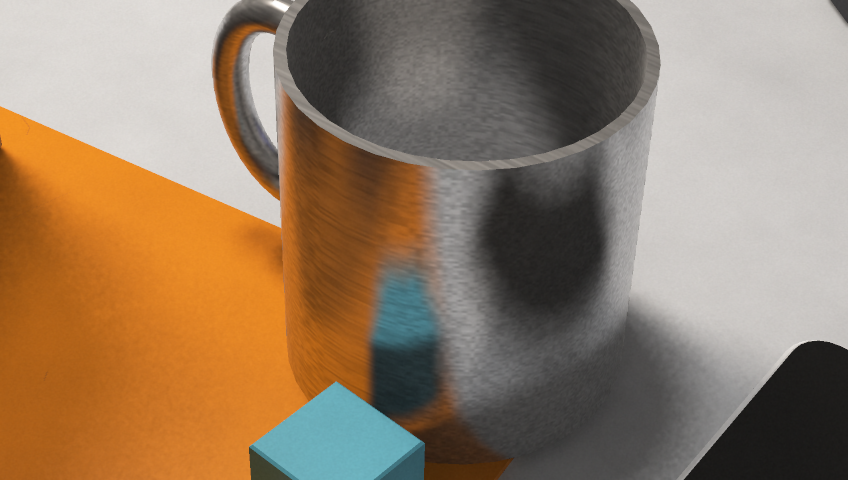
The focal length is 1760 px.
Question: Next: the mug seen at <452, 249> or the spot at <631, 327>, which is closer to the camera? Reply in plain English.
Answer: Between the mug seen at <452, 249> and the spot at <631, 327>, the one that comes first in depth is the mug seen at <452, 249>.

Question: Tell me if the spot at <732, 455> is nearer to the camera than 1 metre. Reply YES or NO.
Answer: YES.

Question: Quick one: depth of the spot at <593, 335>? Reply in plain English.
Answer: Along the camera's viewing axis, the spot at <593, 335> is 0.427 metres out.

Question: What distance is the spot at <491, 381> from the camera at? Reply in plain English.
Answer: The distance from the camera to the spot at <491, 381> is 0.418 metres.

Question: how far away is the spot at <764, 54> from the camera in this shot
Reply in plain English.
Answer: The range from the camera to the spot at <764, 54> is 0.573 metres.

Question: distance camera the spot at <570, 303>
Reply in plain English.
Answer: Measured from the camera, the spot at <570, 303> is 0.411 metres away.

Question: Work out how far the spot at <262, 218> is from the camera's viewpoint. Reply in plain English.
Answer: The distance from the camera to the spot at <262, 218> comes out to 0.508 metres.

